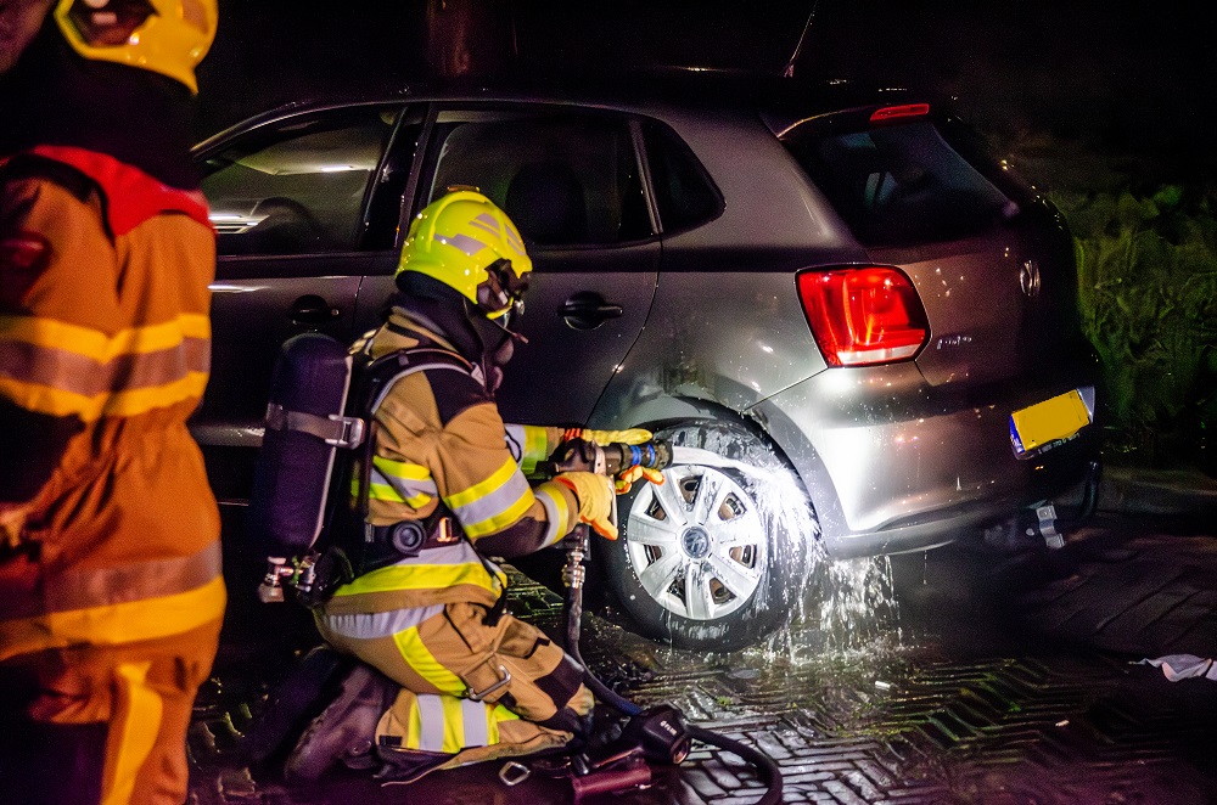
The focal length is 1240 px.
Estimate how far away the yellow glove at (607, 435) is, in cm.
384.4
